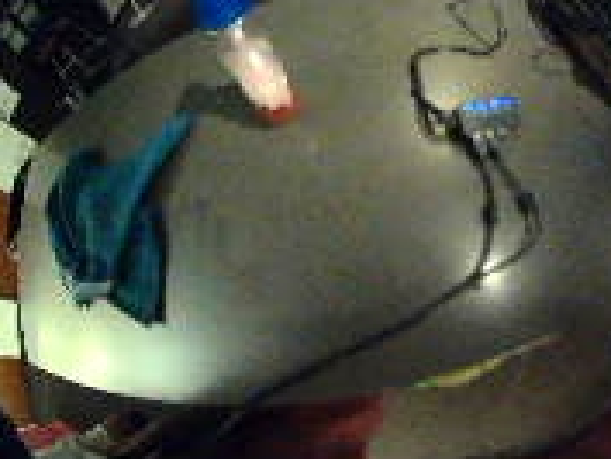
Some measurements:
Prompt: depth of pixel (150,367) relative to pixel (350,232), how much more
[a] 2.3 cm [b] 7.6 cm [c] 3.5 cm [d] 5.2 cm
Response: d

